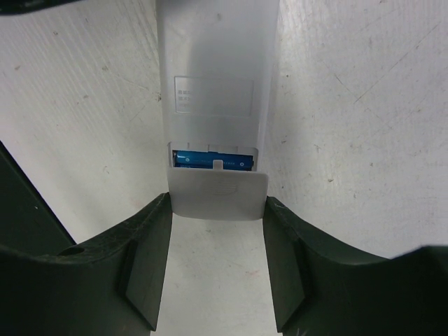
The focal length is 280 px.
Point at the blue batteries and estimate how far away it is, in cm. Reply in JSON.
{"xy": [211, 158], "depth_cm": 15.2}
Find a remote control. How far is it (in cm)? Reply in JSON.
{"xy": [218, 78], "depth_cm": 13.0}
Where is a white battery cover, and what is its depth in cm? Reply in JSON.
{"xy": [218, 192], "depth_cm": 13.8}
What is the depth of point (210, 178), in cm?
13.6
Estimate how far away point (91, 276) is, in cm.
5.6
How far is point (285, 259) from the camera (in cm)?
9.7
